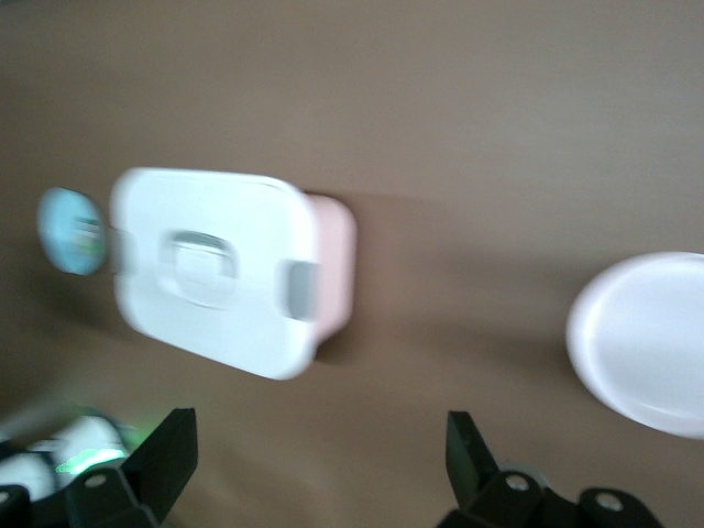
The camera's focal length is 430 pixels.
whether pixel (628, 224) is farther from the viewer than pixel (160, 220)
Answer yes or no.
No

Please tell me the depth of pixel (235, 457) as seen from the camera. Use centimetres.
79.9cm

Pixel (556, 122) is how far from the camera (centimetres)?
45.7cm

Would you say pixel (425, 266) sits under 40cm away from the camera? Answer yes or no.
No

Can you tell how far pixel (664, 507) is from the camera (centimetres)?
45.9cm

Pixel (569, 466) — depth (centimetres)?
50.2cm

